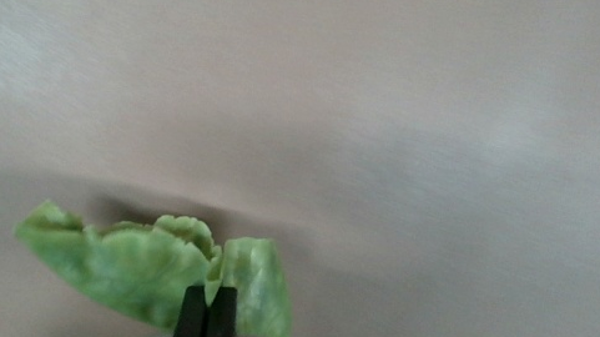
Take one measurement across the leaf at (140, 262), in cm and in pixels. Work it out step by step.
Actual size ≈ 9.9 cm
Endpoints: (16, 227), (291, 306)
Size in the image = √((291 - 16)² + (306 - 227)²) = 286 px
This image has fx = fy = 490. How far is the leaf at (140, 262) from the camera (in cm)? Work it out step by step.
Distance = focal length × actual size / size in the image = 490 × 9.9 / 286 = 17.0 cm
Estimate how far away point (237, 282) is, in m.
0.159
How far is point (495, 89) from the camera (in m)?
0.228
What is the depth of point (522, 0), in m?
0.226
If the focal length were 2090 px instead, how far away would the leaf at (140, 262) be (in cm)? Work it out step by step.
Distance = focal length × actual size / size in the image = 2090 × 9.9 / 286 = 72.3 cm
